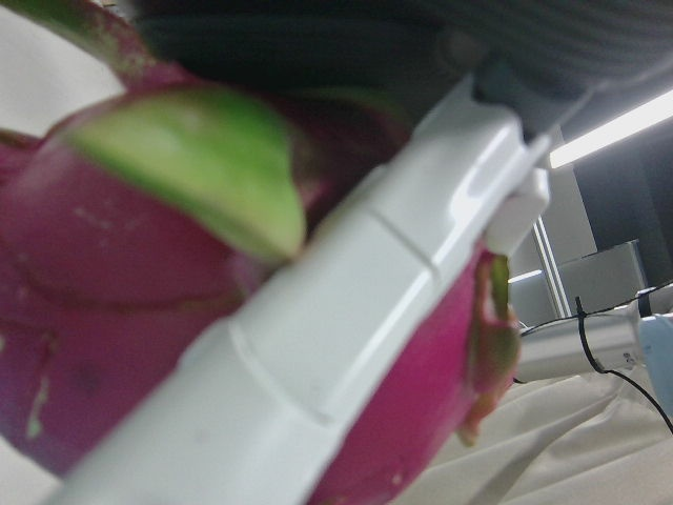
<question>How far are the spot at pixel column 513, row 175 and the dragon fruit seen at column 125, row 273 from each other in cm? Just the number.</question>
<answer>6.6</answer>
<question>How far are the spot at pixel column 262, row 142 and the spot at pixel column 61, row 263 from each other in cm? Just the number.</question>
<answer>4.0</answer>
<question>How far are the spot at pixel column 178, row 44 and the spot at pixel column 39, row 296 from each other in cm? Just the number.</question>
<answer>4.9</answer>
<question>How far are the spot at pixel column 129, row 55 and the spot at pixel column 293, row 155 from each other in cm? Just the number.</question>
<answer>3.9</answer>
